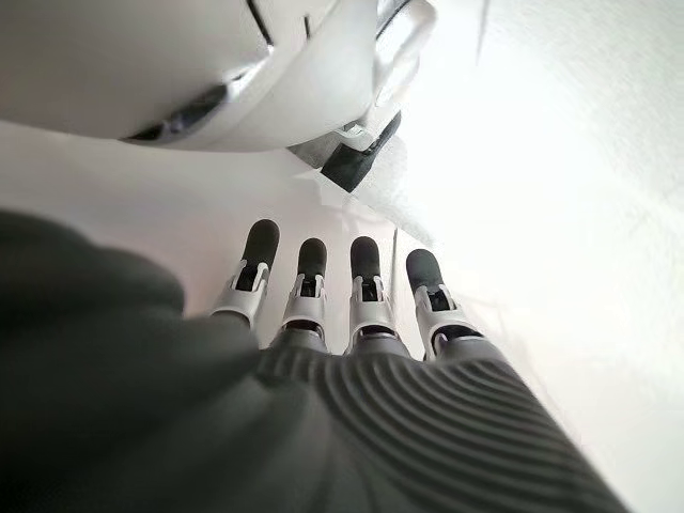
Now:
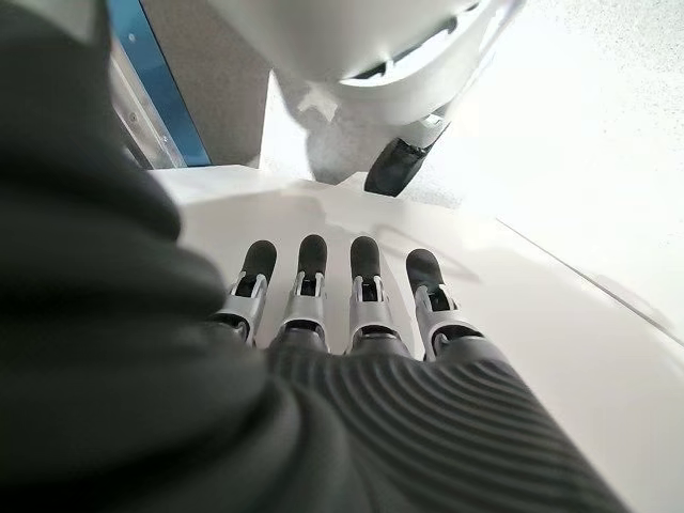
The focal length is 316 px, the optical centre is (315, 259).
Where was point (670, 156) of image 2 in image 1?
[586, 254]
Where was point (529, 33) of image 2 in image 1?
[509, 91]
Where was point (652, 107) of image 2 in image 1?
[588, 203]
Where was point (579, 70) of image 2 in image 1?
[539, 143]
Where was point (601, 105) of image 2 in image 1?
[544, 183]
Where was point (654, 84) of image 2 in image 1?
[598, 183]
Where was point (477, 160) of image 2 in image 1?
[423, 191]
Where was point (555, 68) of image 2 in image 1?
[518, 134]
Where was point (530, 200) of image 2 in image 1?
[454, 245]
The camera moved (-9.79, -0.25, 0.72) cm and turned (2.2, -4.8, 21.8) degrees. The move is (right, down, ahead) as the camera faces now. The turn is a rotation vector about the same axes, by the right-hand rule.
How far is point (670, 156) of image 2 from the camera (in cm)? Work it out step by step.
In image 1: (586, 254)
Lens distortion: too large to triangulate
Depth by eye ≈ 47.0 cm
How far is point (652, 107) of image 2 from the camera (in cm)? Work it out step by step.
In image 1: (588, 203)
Lens distortion: too large to triangulate
Depth by eye ≈ 46.0 cm
